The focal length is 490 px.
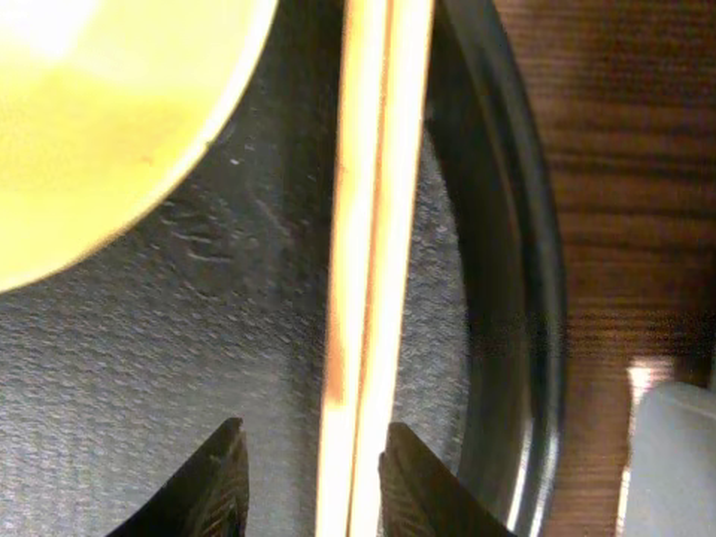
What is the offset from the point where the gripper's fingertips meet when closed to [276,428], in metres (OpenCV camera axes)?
(-0.013, 0.009, 0.036)

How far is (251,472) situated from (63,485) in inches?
2.05

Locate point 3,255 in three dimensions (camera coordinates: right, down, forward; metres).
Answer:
(-0.059, -0.002, 0.075)

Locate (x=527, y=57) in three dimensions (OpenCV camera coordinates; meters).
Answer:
(0.042, -0.053, 0.126)

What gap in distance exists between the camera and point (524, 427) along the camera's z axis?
0.399ft

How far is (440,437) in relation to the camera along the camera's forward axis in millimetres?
136

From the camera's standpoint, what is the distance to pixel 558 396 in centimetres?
11.9

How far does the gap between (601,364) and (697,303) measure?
1.20 inches

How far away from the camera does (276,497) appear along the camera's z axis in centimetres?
13.3

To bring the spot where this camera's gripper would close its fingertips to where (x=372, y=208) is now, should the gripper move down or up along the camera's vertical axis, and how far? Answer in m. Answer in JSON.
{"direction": "up", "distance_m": 0.048}

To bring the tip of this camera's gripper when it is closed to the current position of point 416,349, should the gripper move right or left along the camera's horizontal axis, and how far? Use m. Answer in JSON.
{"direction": "right", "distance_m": 0.025}

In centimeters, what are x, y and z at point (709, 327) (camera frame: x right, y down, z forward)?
(9.7, 1.6, 14.3)

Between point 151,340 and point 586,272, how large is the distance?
0.118 m

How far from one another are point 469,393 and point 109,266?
3.96 inches

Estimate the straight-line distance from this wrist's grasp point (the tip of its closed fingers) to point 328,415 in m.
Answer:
0.019

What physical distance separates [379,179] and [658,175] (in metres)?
0.080

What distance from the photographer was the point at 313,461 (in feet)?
0.438

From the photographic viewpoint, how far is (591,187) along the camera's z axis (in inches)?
5.23

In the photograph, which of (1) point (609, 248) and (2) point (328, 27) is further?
(1) point (609, 248)

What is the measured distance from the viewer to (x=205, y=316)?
123 mm

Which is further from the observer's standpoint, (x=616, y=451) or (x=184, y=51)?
(x=616, y=451)

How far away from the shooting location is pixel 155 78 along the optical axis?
4.26 inches

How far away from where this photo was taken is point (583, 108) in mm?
129

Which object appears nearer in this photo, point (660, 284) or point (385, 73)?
point (385, 73)
